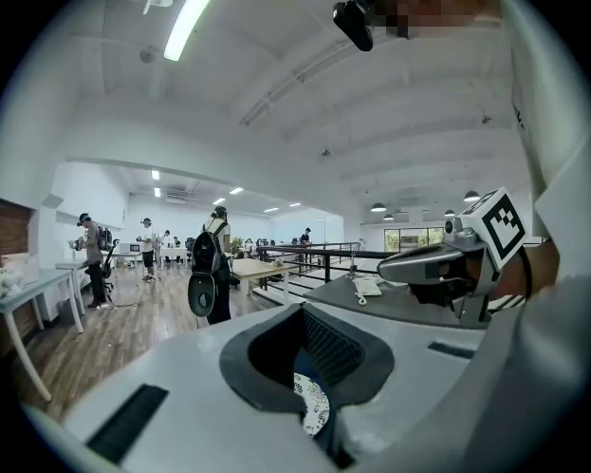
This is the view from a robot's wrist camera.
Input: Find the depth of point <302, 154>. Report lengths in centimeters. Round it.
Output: approx. 372 centimeters
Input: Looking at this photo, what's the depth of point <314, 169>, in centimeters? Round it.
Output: approx. 420 centimeters
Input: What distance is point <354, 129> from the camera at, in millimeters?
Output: approx. 2712 millimeters
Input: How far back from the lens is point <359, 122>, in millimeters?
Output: approx. 2469 millimeters
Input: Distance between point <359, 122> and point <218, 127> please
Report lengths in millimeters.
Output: approx. 2856 millimeters
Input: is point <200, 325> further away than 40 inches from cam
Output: yes
